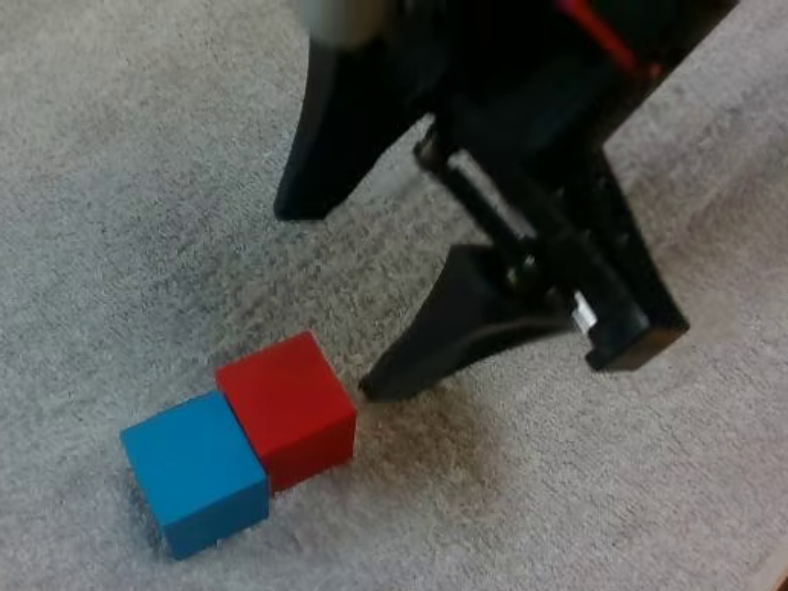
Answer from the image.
Query: Quick one: is the blue cube @ (x=199, y=474) under 9 cm wide? Answer yes or no.
Result: yes
Query: What's the depth of the red cube @ (x=290, y=403) in this frame? Reply in plain English.
Result: The distance from the camera to the red cube @ (x=290, y=403) comes out to 33 cm.
Query: depth from camera for the blue cube @ (x=199, y=474)
Reply in plain English.
Result: The blue cube @ (x=199, y=474) has a depth from the camera of 32 cm.
Query: how wide the red cube @ (x=290, y=403) is? Reply in plain English.
Result: The span of the red cube @ (x=290, y=403) from edge to edge is 4 cm.
Query: Quick check: how far is the red cube @ (x=290, y=403) from the blue cube @ (x=199, y=474)? Reply in plain English.
Result: The actual distance between the red cube @ (x=290, y=403) and the blue cube @ (x=199, y=474) is close to 4 cm.
